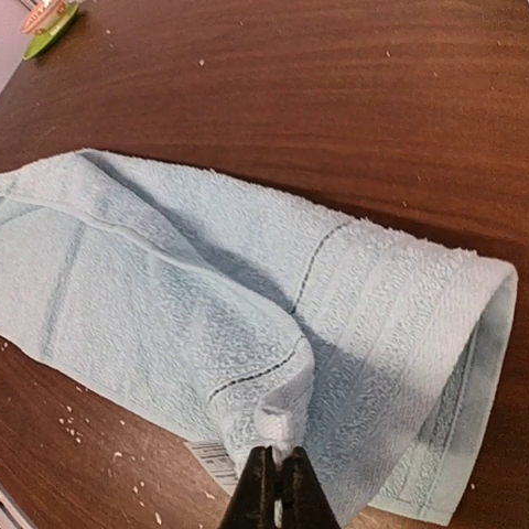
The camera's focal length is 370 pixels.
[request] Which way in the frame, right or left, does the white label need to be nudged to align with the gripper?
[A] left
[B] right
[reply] [B]
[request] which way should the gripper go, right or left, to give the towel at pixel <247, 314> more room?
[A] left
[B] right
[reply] [B]
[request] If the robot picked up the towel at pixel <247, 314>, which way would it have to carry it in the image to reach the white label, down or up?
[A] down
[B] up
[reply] [A]
